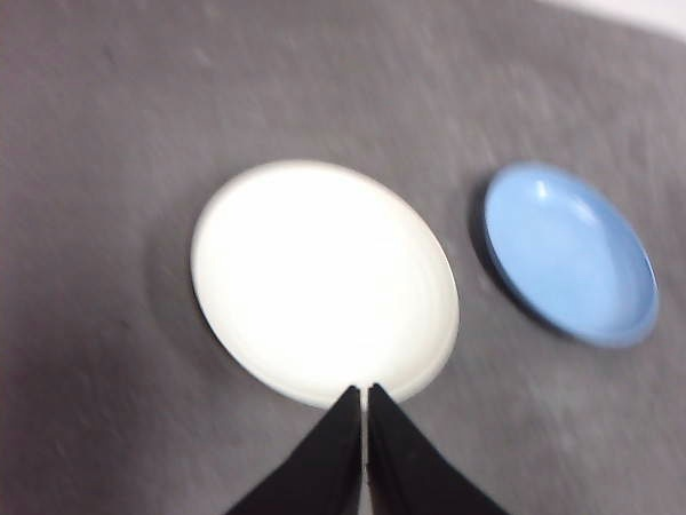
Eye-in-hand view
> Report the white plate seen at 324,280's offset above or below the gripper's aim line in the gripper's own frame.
You'd move 2.9 inches down.
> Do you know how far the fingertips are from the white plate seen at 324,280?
The white plate seen at 324,280 is 11.0 inches away.
